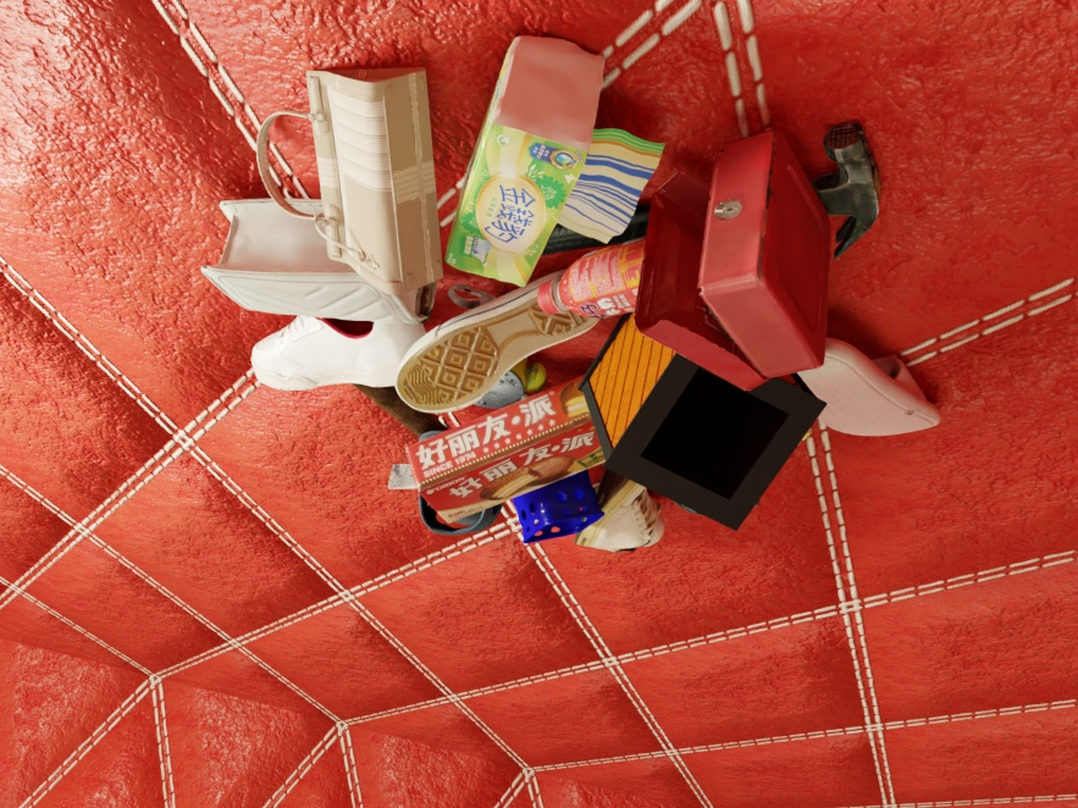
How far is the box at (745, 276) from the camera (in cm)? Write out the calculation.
Opposite edges: (748, 137), (748, 390)
Actual span across the view: about 19.6 cm
Span in the image = 390 - 137 = 253 px
Focal length: about 1120 px
Depth = focal length * actual span / span in the image = 1120 * 19.6 / 253 = 86.8 cm
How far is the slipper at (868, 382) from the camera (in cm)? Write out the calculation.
Opposite edges: (797, 374), (940, 417)
Actual span across the view: about 14.9 cm
Span in the image = sqrt((940 - 797)^2 + (417 - 374)^2) = 149 px
Depth = focal length * actual span / span in the image = 1120 * 14.9 / 149 = 112.0 cm
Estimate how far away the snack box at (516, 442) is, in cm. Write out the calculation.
Opposite edges: (418, 489), (591, 419)
Actual span across the view: about 20.8 cm
Span in the image = sqrt((591 - 418)^2 + (489 - 419)^2) = 187 px
Depth = focal length * actual span / span in the image = 1120 * 20.8 / 187 = 124.6 cm
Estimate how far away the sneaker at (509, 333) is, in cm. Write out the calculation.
Opposite edges: (396, 381), (560, 276)
Actual span across the view: about 19.7 cm
Span in the image = sqrt((560 - 396)^2 + (381 - 276)^2) = 195 px
Depth = focal length * actual span / span in the image = 1120 * 19.7 / 195 = 113.1 cm
